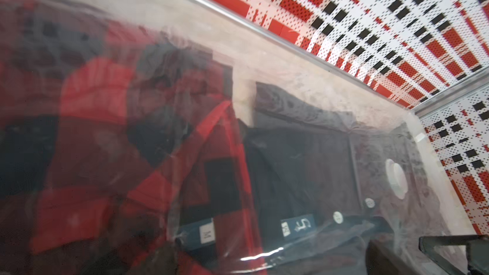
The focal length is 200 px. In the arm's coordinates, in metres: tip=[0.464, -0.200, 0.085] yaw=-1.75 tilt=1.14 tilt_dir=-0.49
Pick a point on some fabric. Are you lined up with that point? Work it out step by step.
Fabric: at (114, 139)
Spot straight below the gripper: (224, 258)
Offset right in the image ≈ -0.084 m
Offset up in the image ≈ 0.059 m
Image right, in the arm's axes = (cos(yaw), sin(yaw)) = (cos(-1.75), sin(-1.75)) = (-0.178, -0.984)
Image up, in the arm's axes = (-sin(yaw), cos(yaw)) = (0.984, -0.178)
Move = offset right × image right + offset up × image up = -0.084 × (-0.178, -0.984) + 0.059 × (0.984, -0.178) = (0.073, 0.072) m
Target = tip + move = (0.464, -0.200) + (0.073, 0.072) = (0.537, -0.128) m
Distance to move = √(0.073² + 0.072²) = 0.103 m
Lined up (within 0.02 m)? 0.103 ≥ 0.02, so no
